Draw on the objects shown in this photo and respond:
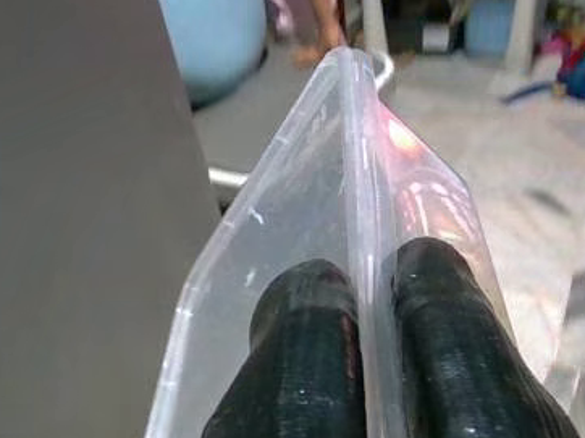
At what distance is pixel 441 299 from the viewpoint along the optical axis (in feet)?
0.248

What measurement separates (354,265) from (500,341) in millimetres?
31

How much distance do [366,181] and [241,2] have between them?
3.084 feet

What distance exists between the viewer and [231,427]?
0.062 m

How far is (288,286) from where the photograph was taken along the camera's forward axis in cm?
8.3

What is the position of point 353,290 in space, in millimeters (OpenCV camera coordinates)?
(8, 9, 87)

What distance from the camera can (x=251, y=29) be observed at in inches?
39.60

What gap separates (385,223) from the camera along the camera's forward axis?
4.04 inches

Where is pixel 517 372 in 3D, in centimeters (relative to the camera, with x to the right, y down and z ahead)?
(2.3, 1.5, 6.4)

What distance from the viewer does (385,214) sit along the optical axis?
10.5cm

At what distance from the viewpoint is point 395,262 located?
0.312 feet

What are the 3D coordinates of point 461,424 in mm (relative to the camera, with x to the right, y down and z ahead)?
(16, 19, 60)

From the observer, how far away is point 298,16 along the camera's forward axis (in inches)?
42.22

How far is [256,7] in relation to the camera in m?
1.014

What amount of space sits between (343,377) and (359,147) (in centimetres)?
6.4

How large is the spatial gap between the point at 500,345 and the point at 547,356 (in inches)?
41.34
